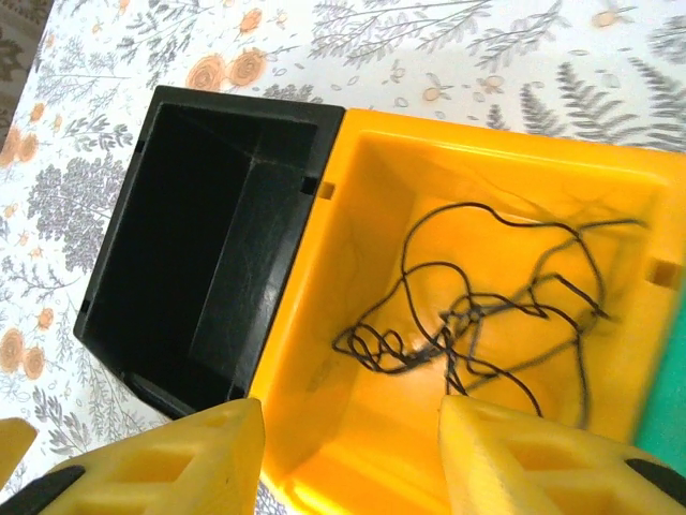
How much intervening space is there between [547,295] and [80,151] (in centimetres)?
40.5

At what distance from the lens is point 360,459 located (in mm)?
214

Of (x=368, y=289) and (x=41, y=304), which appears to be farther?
(x=41, y=304)

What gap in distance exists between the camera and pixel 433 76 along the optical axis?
9.40 inches

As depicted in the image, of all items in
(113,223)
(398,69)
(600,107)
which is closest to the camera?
(600,107)

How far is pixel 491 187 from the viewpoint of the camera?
17.0 cm

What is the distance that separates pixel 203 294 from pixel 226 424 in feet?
0.71

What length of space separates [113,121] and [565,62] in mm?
356

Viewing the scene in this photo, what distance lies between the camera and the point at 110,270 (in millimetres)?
219

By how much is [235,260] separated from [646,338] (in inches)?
8.93

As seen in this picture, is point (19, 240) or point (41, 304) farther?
point (19, 240)

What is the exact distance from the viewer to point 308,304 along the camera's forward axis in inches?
6.49

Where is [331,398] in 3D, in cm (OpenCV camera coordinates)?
(-0.7, 7.0, 20.7)

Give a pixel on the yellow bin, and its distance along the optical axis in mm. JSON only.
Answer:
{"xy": [355, 216], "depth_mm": 176}

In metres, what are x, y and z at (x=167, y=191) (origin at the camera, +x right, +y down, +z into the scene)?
(-0.100, -0.037, 0.234)

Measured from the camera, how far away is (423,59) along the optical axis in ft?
0.80

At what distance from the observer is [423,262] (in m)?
0.22

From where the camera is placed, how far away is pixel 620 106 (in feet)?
0.64
